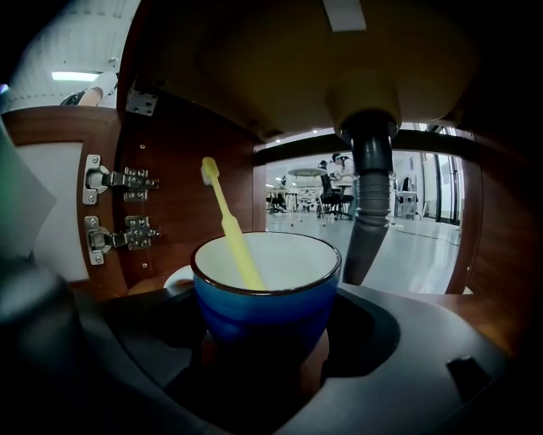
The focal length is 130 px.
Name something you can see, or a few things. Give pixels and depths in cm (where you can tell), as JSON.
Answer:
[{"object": "grey drain pipe", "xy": [370, 196], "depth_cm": 9.5}, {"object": "blue glazed ceramic mug", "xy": [264, 290]}, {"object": "yellow plastic toothbrush", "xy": [227, 225]}]

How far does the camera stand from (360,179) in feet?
0.338

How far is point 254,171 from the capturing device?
1.173ft

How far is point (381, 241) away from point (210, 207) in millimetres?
283

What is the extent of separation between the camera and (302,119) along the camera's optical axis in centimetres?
15.2

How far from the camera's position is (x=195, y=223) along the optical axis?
0.746 feet

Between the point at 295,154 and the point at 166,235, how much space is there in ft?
1.107

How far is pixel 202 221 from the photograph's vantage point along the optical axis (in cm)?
24.0

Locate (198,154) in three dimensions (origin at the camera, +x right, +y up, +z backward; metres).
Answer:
(-0.138, 0.127, -0.218)

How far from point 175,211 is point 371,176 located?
27.1 centimetres

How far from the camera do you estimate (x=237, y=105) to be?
21.7 centimetres

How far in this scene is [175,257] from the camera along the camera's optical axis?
0.640 ft

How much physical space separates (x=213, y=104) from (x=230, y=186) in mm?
186

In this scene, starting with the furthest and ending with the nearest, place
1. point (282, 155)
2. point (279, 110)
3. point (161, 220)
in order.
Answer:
point (282, 155)
point (161, 220)
point (279, 110)

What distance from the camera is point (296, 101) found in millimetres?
118

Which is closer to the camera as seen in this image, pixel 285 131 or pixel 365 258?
pixel 365 258

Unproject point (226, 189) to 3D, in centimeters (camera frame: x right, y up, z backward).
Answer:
(-9.8, 6.8, -28.7)

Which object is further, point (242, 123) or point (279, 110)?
point (242, 123)
